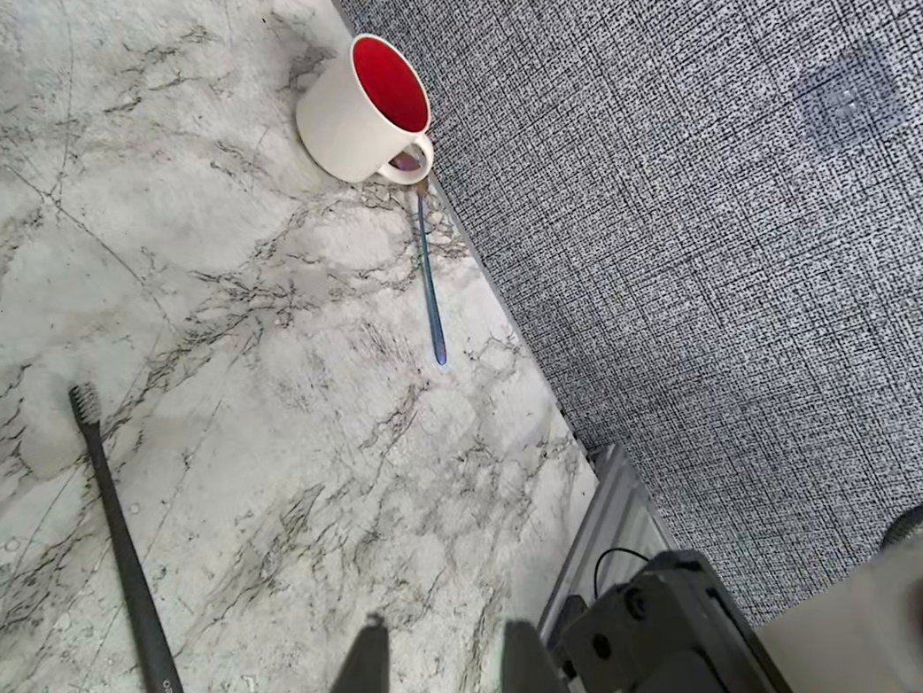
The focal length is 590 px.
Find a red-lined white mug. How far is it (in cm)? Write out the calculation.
Location: (360, 116)
Edge pixels: (322, 72), (426, 174)
Size in pixels = √((426 − 322)² + (174 − 72)²) = 146 px
Actual size ≈ 11.4 cm
Distance = focal length × actual size / size in pixels = 590 × 11.4 / 146 = 46.1 cm
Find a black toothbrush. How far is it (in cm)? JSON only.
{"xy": [160, 673], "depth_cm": 28.4}
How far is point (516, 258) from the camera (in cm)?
67.7
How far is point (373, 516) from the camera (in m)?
0.412
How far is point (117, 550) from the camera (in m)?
0.291
